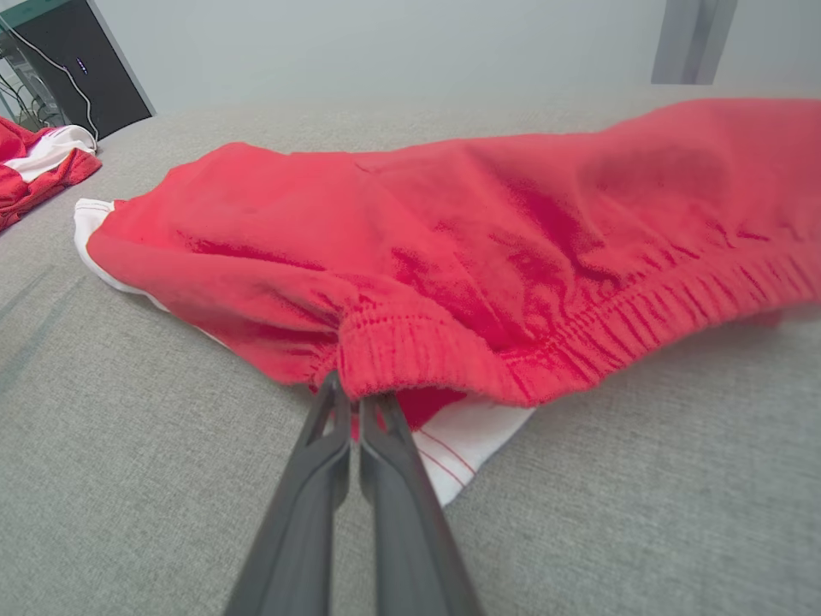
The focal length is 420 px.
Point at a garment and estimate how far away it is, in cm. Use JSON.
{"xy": [486, 230], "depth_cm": 13.2}
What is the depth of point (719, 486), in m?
0.11
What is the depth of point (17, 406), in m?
0.22
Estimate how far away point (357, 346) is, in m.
0.10
